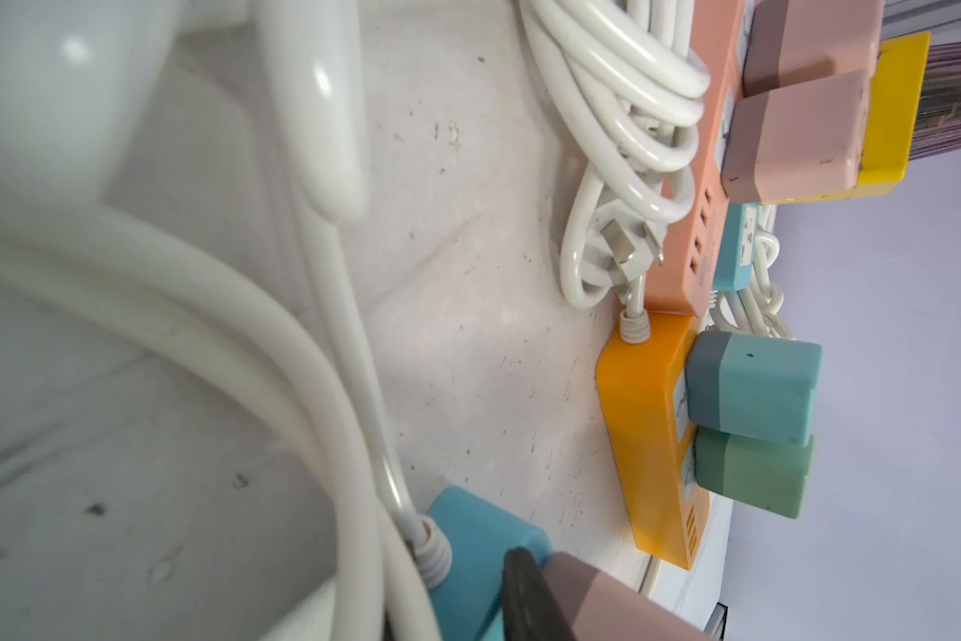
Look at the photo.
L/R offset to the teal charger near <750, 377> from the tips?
right: 12.3 centimetres
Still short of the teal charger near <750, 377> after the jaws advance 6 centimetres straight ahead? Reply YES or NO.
YES
